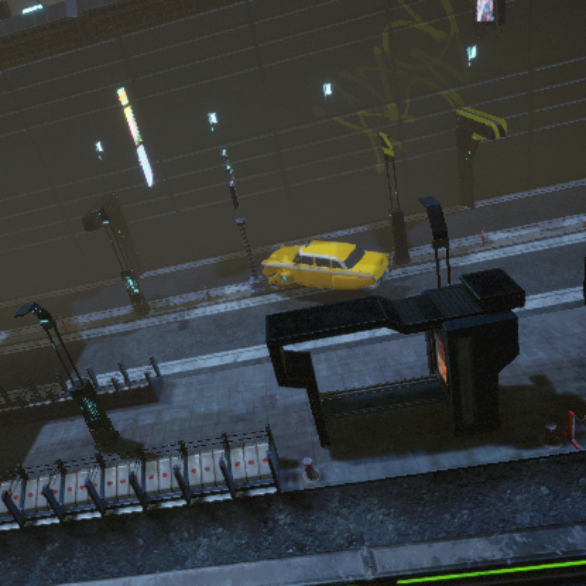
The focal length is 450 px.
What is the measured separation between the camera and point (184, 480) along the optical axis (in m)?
12.4

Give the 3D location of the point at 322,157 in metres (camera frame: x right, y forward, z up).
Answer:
(1.42, 22.43, 6.91)

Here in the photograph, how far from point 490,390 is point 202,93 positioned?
55.4 feet

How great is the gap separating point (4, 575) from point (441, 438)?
12197 mm

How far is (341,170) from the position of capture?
22781mm

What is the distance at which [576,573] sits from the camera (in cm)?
1089

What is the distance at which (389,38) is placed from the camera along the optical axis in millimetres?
19793

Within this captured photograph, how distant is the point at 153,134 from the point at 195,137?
2139mm

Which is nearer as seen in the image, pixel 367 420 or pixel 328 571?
pixel 328 571

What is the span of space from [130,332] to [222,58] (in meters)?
13.2

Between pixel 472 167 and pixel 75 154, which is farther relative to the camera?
pixel 472 167

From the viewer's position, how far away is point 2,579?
40.4 feet

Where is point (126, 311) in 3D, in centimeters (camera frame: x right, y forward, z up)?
(-820, 2150, -83)

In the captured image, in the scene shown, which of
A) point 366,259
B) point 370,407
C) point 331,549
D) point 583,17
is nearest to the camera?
point 331,549

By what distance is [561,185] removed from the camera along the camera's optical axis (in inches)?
946

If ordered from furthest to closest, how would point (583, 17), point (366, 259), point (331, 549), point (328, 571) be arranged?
point (583, 17) → point (366, 259) → point (331, 549) → point (328, 571)

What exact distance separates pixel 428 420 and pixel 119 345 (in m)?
12.5

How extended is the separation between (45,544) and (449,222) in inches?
807

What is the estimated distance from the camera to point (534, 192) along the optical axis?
23922mm

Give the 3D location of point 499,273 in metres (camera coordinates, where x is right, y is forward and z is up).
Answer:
(4.91, 11.77, 0.58)

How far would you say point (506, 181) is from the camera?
949 inches

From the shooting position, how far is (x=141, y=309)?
20.6 meters

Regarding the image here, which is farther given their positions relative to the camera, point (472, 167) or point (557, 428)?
point (472, 167)
